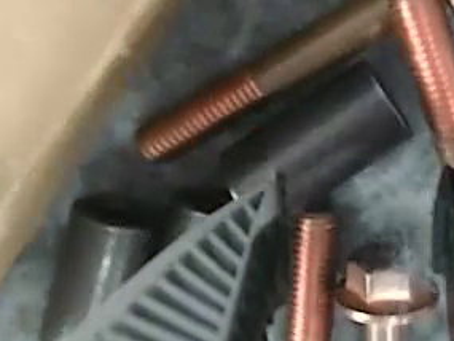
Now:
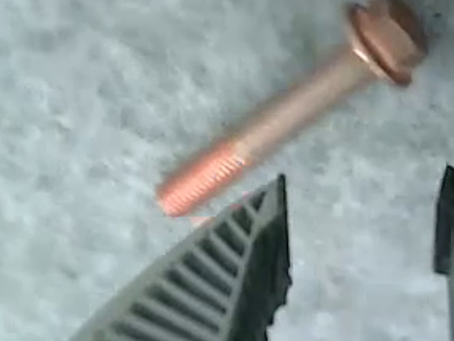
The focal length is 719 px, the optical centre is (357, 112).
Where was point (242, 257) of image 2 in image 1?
on the gripper
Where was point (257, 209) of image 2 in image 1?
on the gripper
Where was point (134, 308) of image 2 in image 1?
on the gripper
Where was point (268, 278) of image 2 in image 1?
on the gripper
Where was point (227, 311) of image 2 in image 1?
on the gripper
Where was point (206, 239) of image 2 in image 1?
on the gripper
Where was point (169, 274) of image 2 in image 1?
on the gripper
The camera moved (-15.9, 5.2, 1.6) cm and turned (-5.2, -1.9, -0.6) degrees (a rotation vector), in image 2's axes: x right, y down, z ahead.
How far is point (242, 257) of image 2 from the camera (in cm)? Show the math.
Same point in image 1: it moves with the camera, so can't triangulate
Depth by eye ~ 10.5 cm
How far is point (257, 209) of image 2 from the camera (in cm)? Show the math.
Same point in image 1: it moves with the camera, so can't triangulate
Depth by eye ~ 11.5 cm
